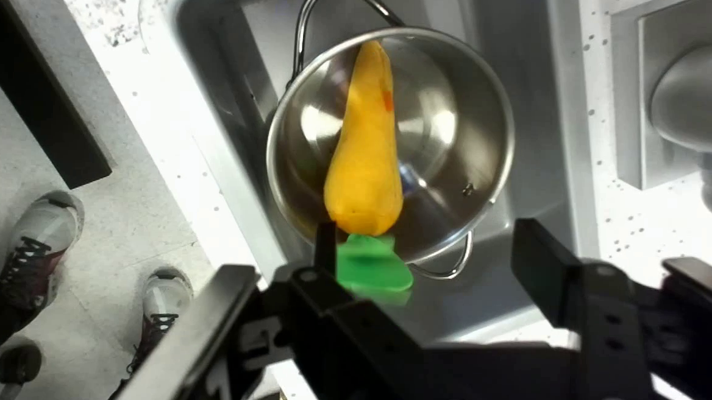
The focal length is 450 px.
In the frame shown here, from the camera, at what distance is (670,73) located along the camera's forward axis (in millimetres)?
264

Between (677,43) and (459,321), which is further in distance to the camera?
(459,321)

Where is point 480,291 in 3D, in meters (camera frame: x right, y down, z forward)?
(0.093, 0.068, 0.334)

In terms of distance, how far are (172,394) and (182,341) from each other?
0.015 metres

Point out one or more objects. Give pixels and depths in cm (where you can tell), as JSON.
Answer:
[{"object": "carrot plush toy", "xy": [364, 157]}, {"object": "steel pot", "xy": [453, 96], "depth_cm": 27.4}]

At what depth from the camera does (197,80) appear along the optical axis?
0.202 meters

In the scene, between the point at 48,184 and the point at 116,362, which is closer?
the point at 48,184

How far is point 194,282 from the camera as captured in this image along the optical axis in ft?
3.201

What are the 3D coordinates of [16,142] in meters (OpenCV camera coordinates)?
(-0.602, -0.102, 0.794)

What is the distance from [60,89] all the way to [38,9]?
0.125m

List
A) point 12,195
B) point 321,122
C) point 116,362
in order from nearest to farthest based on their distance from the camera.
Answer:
1. point 321,122
2. point 12,195
3. point 116,362

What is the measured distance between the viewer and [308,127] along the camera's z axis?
0.883ft

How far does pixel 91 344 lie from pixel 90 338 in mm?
20

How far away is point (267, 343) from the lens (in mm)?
112

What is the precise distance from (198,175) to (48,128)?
0.713m

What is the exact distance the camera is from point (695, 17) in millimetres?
253

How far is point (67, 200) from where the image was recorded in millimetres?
857

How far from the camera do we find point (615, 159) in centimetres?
30.9
